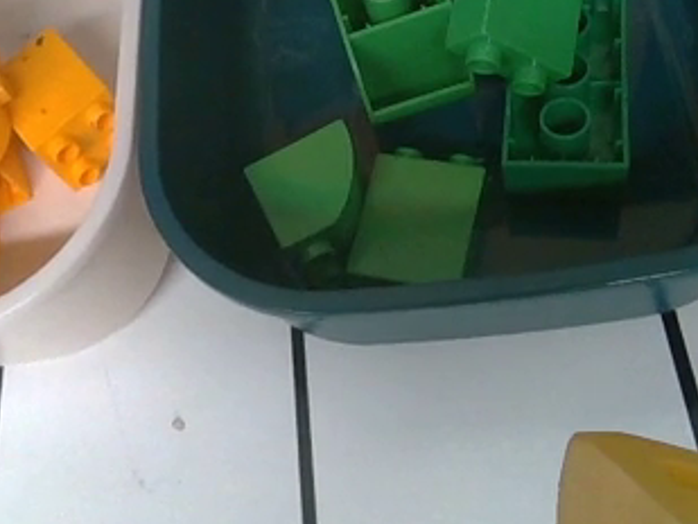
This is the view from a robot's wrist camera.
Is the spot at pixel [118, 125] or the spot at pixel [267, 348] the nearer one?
the spot at pixel [118, 125]
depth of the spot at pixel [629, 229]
25.6 centimeters
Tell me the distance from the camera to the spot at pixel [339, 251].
25.0 centimeters
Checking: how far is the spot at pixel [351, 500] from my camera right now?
24.7 centimeters
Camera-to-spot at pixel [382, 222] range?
25.4 centimeters
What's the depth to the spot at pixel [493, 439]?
24.7 centimeters
